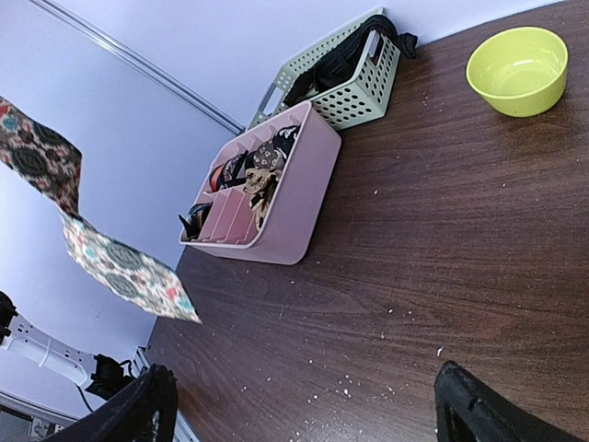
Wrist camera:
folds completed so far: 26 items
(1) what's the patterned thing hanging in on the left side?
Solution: It looks like a strip of fabric with a floral print, light on one part and darker on the other.
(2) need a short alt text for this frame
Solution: Wrist-camera view of a dark tabletop with storage containers, a bowl and a piece of patterned cloth.
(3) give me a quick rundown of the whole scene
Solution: A dark wood-look tabletop holds a pink divided organizer with folded fabric items, a pale green perforated basket with something black in it, and a yellow-green bowl. A patterned strip of cloth hangs in from the left, near a white and black robot arm. Dark gripper parts show at the bottom edge.
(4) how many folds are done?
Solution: 26 items
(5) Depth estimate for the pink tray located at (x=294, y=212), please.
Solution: Its depth is about 39.5 cm.
